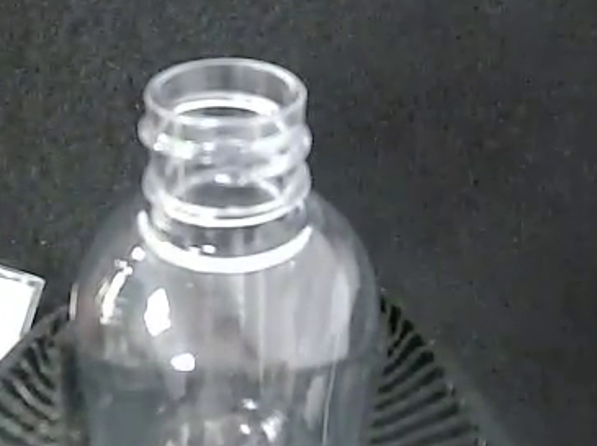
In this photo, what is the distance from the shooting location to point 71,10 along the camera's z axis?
0.20 m

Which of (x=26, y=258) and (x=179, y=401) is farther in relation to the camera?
(x=26, y=258)

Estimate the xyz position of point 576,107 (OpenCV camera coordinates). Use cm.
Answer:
(6.8, -2.9, 19.0)

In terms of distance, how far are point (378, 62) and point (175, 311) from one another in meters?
0.11

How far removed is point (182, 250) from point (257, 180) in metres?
0.01

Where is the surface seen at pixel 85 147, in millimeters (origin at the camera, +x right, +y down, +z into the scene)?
(-57, -20, 197)

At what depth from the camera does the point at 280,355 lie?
0.11m

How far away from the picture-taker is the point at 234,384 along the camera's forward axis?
0.352 feet

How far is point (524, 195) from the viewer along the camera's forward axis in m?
0.19

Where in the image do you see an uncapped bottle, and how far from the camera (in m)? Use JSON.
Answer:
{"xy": [221, 164], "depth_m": 0.105}

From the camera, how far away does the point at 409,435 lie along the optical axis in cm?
10.2

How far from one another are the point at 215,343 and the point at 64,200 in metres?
0.10

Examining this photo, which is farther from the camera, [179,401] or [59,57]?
[59,57]

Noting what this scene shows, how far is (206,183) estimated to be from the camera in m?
0.10

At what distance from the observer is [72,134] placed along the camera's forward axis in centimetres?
19.7

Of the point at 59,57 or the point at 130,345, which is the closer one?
the point at 130,345

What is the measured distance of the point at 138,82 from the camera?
0.648 feet

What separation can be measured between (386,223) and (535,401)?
55 mm
